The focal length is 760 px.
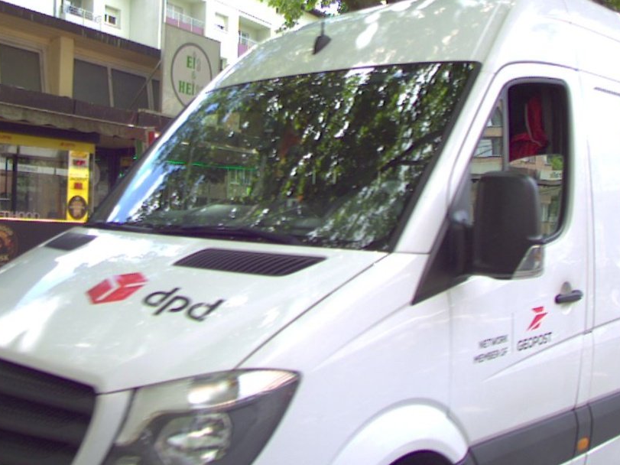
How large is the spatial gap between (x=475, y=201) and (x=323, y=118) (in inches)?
77.4

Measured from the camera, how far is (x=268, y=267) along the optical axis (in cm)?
236

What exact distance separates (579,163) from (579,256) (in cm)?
39

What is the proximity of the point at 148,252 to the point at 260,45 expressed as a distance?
174 cm

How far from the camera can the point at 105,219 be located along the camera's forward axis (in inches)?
141

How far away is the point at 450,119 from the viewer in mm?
2733

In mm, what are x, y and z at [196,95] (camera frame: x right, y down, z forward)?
(-601, -694, 3974)

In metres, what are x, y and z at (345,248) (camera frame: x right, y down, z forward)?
(0.11, 0.05, 2.42)

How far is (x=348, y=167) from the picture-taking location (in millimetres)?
4119

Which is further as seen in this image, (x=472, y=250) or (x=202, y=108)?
(x=202, y=108)

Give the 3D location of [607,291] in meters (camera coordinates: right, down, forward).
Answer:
(1.27, 0.24, 3.57)

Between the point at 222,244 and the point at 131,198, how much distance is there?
1291 millimetres

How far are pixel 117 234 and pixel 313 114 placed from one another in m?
1.89

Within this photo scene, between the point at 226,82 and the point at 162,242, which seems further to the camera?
the point at 226,82

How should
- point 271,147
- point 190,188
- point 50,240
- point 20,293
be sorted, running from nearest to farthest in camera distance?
point 20,293 → point 50,240 → point 190,188 → point 271,147

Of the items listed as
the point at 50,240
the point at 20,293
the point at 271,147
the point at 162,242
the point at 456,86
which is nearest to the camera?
the point at 20,293

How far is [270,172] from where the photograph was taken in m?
4.53

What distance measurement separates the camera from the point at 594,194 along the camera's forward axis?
3.48 metres

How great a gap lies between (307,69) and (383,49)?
0.34 m

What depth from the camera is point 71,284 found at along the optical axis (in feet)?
8.03

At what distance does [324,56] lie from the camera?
11.2 feet

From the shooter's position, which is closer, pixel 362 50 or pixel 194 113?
pixel 362 50

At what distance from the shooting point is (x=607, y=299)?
11.7 ft
